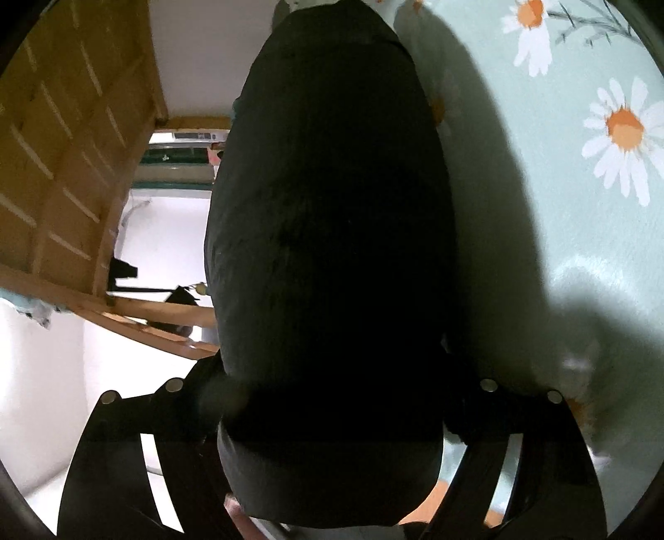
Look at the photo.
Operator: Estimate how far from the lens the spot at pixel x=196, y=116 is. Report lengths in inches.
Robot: The depth is 48.0 in.
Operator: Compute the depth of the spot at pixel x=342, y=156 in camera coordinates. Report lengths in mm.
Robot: Roughly 77 mm from the viewpoint.
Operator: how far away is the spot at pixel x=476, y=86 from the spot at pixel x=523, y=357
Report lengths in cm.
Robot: roughly 10.9 cm
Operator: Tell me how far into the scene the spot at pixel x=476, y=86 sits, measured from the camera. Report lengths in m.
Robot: 0.076 m, roughly.
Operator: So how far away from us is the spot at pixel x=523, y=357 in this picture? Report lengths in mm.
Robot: The spot at pixel x=523, y=357 sits about 62 mm away.
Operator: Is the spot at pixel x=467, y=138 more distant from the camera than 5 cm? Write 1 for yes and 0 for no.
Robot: 1
